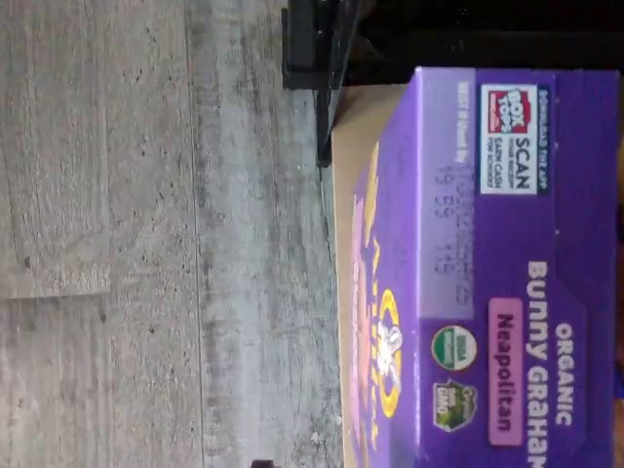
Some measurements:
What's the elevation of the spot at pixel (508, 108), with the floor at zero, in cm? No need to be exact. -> approximately 28 centimetres
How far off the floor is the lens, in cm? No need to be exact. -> approximately 40 centimetres
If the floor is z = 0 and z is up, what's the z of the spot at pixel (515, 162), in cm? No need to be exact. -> approximately 28 centimetres
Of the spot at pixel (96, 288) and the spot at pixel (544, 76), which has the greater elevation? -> the spot at pixel (544, 76)
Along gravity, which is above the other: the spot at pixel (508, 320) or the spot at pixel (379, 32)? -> the spot at pixel (508, 320)
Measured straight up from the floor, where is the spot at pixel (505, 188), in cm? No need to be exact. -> approximately 28 centimetres
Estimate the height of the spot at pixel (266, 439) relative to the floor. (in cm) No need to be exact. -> approximately 0 centimetres
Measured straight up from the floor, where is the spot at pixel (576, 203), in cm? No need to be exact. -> approximately 28 centimetres
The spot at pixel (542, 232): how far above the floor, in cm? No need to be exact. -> approximately 28 centimetres
